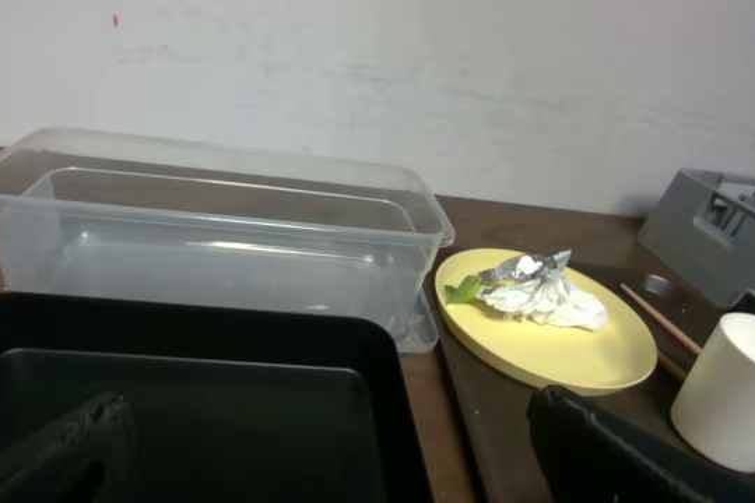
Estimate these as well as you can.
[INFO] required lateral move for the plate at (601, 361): Right.
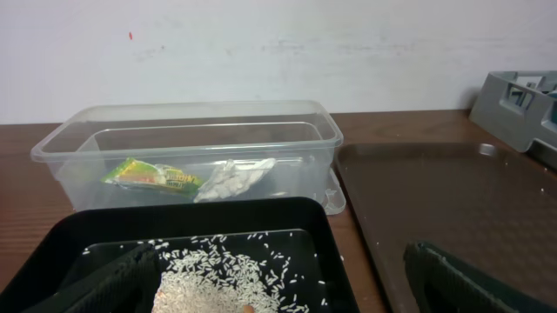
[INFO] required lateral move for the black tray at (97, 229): Left.
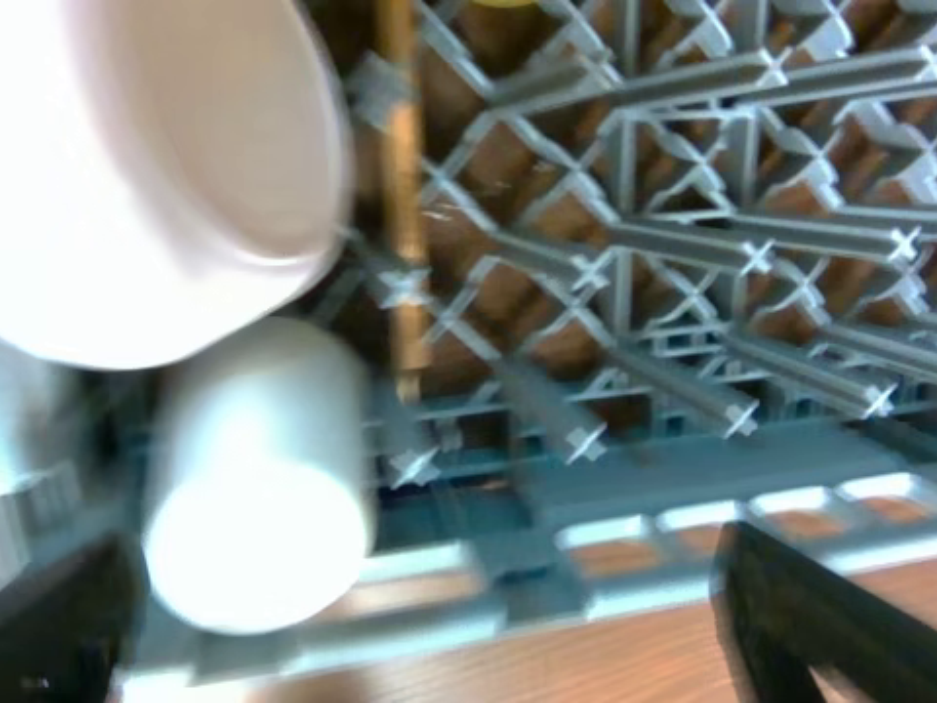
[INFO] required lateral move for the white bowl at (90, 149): Left.
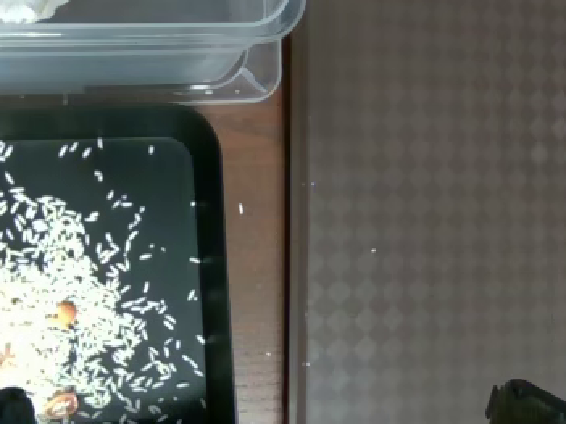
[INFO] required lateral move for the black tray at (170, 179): Left.
